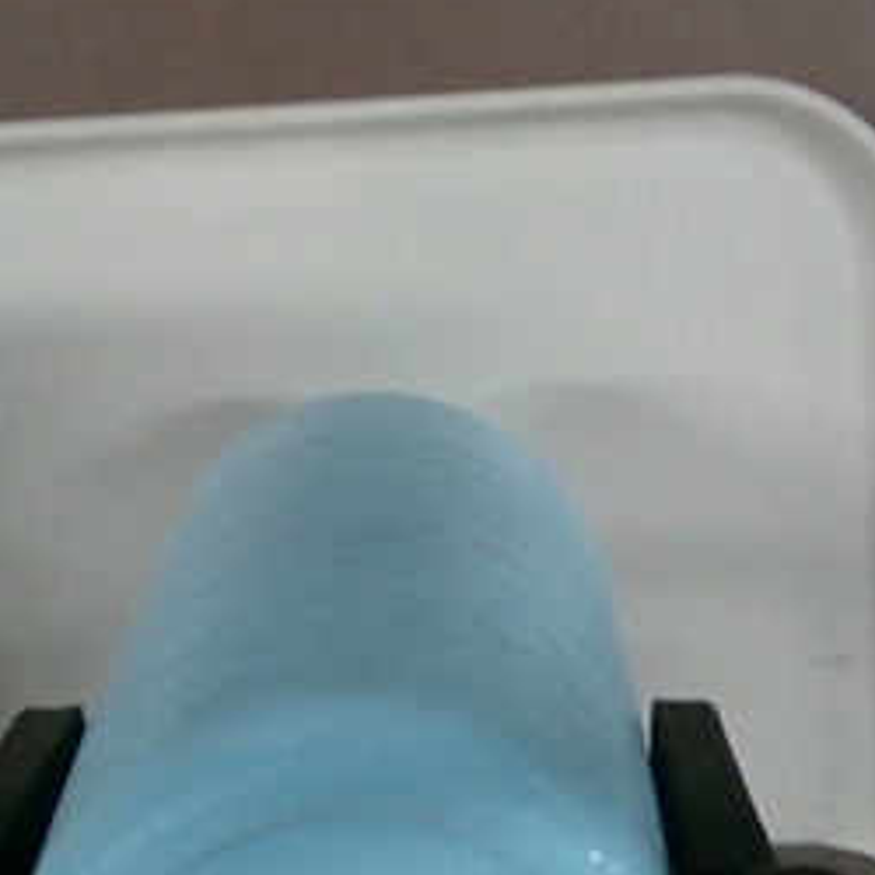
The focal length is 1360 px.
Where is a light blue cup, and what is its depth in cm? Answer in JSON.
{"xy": [355, 838], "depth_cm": 11.0}
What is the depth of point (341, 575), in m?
0.138
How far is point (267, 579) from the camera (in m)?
0.140
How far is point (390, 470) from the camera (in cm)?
16.6
